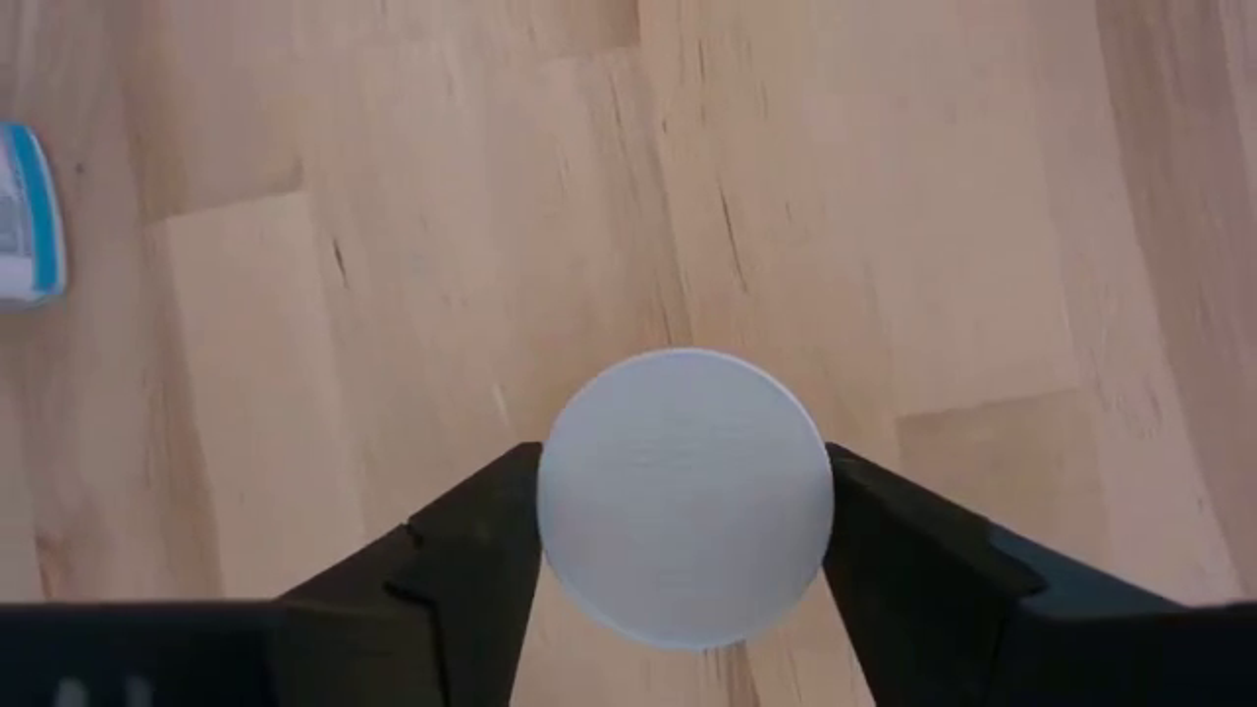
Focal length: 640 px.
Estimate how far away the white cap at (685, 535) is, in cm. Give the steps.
Physical size: about 4.3 cm
Opposite edges: (685, 350), (685, 647)
Apparent size = 647 - 350 = 297 px
Distance from the camera = focal length * physical size / apparent size = 640 * 4.3 / 297 = 9.3 cm
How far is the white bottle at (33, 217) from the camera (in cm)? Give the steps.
Physical size: about 4.5 cm
Opposite edges: (33, 136), (33, 303)
Apparent size = 303 - 136 = 167 px
Distance from the camera = focal length * physical size / apparent size = 640 * 4.5 / 167 = 17.2 cm
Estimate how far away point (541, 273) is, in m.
0.164
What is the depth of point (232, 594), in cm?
16.9
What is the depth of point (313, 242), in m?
0.167
